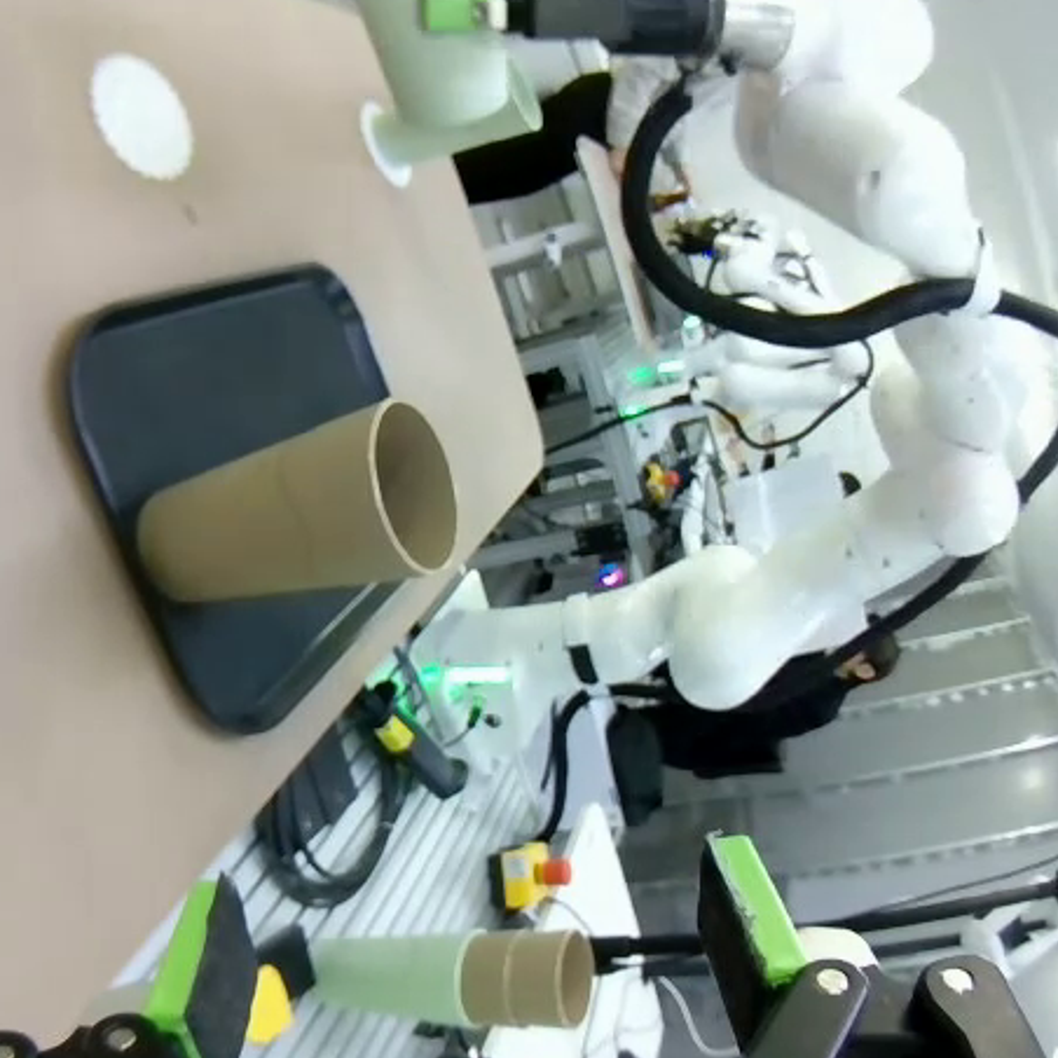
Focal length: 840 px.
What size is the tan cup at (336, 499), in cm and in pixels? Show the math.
Physical span: about 16.5 cm
Edge pixels: (138, 533), (452, 480)
Span in pixels = sqrt((452 - 138)^2 + (533 - 480)^2) = 318 px
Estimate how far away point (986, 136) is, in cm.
305.3
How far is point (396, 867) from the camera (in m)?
0.873
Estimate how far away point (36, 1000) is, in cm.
32.0
